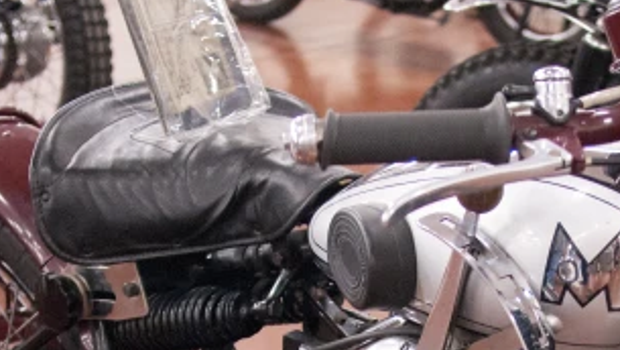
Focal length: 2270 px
- For a 0.05 m opening, is the black handlebar grip at (419, 135) narrow enough? Return a boolean.
- true
- How long is the black handlebar grip at (419, 135), as best you can tell?
- It's 0.14 m long.
